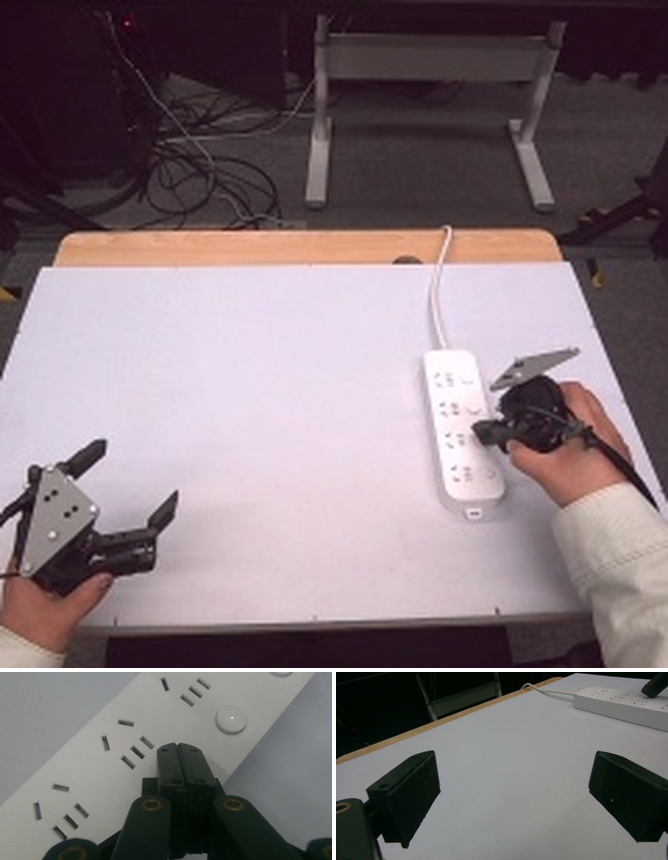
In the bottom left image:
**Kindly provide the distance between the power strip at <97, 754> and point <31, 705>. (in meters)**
It's about 0.072 meters.

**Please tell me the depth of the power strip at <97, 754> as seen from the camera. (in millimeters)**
Depth: 112 millimeters.

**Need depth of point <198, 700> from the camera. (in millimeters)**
The depth is 121 millimeters.

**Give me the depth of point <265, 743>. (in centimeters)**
15.1 centimeters from the camera.

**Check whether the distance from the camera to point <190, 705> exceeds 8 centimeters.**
Yes

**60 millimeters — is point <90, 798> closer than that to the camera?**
No

